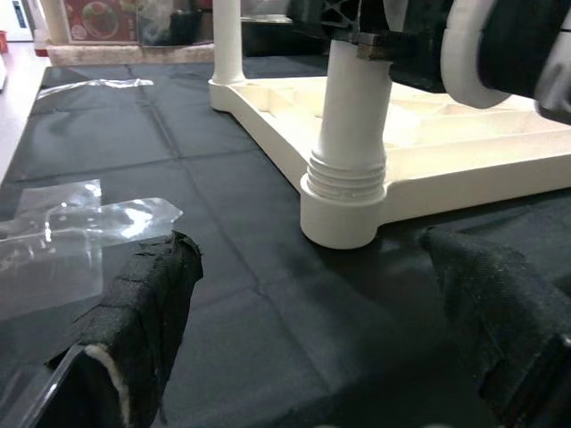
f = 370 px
The surface at <329, 83> sits 20 cm from the camera.
Looking at the surface at <79, 169> and the surface at <502, 223>, the one further back is the surface at <79, 169>.
Measured point to point, the surface at <22, 319> and the surface at <79, 169> are 18 cm apart.
Seen from the camera, the surface at <65, 173> lies at a depth of 31 cm.
The nearer to the camera, of the surface at <140, 144> and the surface at <31, 295>, is the surface at <31, 295>.
A straight line from the surface at <502, 223> to the surface at <140, 144> would be 34 cm long.
The depth of the surface at <22, 319> is 18 cm.
